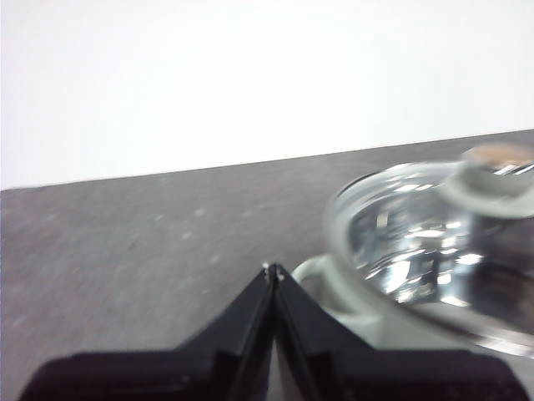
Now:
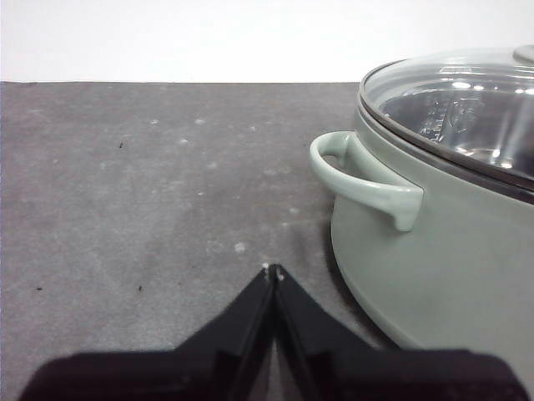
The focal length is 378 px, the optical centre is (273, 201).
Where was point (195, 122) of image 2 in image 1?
[196, 213]
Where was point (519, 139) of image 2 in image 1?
[472, 226]
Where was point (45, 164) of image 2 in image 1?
[66, 275]
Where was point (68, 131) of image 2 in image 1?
[83, 236]
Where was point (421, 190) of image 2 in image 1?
[381, 317]
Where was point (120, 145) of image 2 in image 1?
[130, 247]
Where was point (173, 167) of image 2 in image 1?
[179, 265]
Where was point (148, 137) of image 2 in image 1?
[155, 235]
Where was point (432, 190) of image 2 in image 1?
[385, 316]
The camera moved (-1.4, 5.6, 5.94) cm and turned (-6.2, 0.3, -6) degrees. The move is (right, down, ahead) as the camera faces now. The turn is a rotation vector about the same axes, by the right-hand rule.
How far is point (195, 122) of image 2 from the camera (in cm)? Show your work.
Match in image 1: (196, 213)
Lens distortion: small
Without the rotation = (196, 213) rotated by (6.2, -0.3, 6) degrees = (195, 164)
Disparity in y = 164 - 122 = 42 px
Pixels from centre = 164 - 201 = -37 px
Depth = (focal length * move down - pixels from centre * move ahead) / disparity = (378 * 5.6 - (-37) * 5.94) / 42 = (2116.8 - (-219.78)) / 42 = 2336.58 / 42 = 55.6 cm
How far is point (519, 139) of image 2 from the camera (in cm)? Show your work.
Match in image 1: (472, 226)
Lens distortion: small
Without the rotation = (472, 226) rotated by (6.2, -0.3, 6) degrees = (467, 206)
Disparity in y = 206 - 139 = 67 px
Pixels from centre = 206 - 201 = 5 px
Depth = (focal length * move down - pixels from centre * move ahead) / disparity = (378 * 5.6 - 5 * 5.94) / 67 = (2116.8 - 29.7) / 67 = 2087.1 / 67 = 31.2 cm
